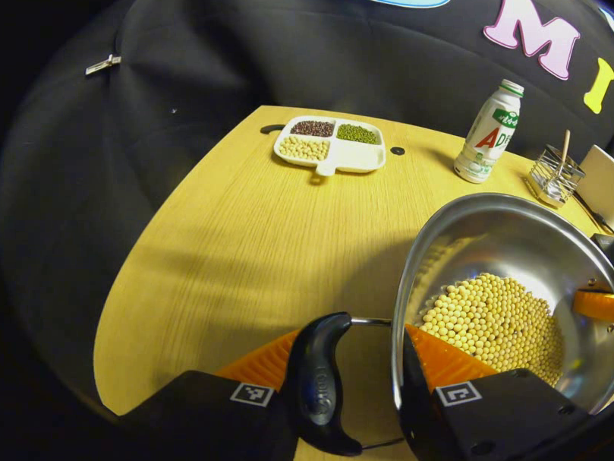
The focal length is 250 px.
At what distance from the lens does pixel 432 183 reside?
304 millimetres

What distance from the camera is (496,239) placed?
175mm

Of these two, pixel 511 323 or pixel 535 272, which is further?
pixel 535 272

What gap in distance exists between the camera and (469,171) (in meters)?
0.304

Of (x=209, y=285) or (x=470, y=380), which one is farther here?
(x=209, y=285)

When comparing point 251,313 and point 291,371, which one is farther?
point 251,313

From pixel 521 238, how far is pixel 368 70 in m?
0.502

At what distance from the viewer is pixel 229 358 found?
0.146 metres

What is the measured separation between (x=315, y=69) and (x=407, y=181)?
37.1 cm

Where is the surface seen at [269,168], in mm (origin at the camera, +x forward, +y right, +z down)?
(305, -52, -90)

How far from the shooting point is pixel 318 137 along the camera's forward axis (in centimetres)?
33.1

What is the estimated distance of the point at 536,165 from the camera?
1.012 feet

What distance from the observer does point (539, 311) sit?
0.142 meters

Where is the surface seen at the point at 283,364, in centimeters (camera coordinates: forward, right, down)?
(8.9, -1.3, 6.5)

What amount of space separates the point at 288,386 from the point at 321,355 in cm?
2.5

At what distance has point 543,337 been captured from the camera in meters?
0.126

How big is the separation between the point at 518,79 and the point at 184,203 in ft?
2.726

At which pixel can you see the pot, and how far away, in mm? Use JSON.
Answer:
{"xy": [508, 238], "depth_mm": 172}
